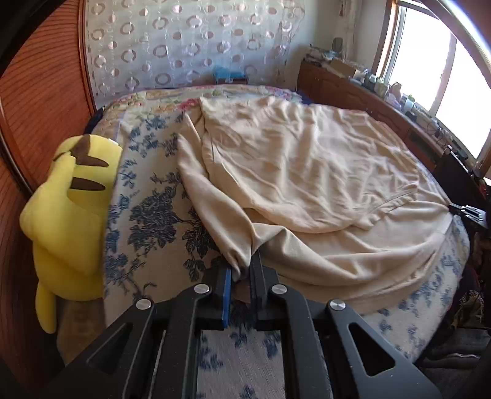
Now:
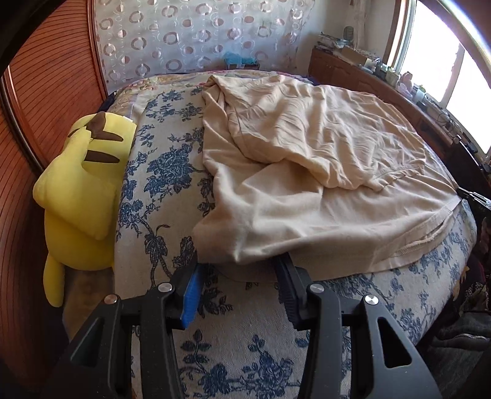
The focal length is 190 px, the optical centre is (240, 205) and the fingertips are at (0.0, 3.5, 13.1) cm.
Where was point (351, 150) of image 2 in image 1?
[341, 188]
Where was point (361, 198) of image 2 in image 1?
[350, 238]
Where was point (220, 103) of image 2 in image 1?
[198, 129]
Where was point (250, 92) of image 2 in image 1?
[233, 117]
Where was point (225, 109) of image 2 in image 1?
[201, 134]
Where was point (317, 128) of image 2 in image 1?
[304, 159]
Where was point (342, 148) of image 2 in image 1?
[332, 185]
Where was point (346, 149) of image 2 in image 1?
[336, 186]
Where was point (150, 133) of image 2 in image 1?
[132, 171]
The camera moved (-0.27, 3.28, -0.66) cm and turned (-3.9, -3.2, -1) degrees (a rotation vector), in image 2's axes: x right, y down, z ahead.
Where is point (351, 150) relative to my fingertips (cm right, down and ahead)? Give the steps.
Match in image 1: (341, 188)
Lens distortion: too large to triangulate
Depth by eye ~ 18.5 cm
Right of the camera ~ 12.7 cm
Down from the camera ~ -6.3 cm
From the fingertips = (right, down, depth) - fingertips = (12.7, -6.3, 18.5) - (0.0, 3.5, 13.1) = (12.7, -9.8, 5.4) cm
Between the fingers? no
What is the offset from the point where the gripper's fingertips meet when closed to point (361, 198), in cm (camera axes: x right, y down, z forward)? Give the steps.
Match in image 1: (350, 238)
Lens distortion: too large to triangulate
Depth by eye ~ 15.4 cm
Right of the camera ~ 11.5 cm
Down from the camera ~ -0.7 cm
From the fingertips = (right, down, depth) - fingertips = (11.5, -0.7, 15.4) - (0.0, 3.5, 13.1) = (11.5, -4.2, 2.3) cm
Between the fingers? no
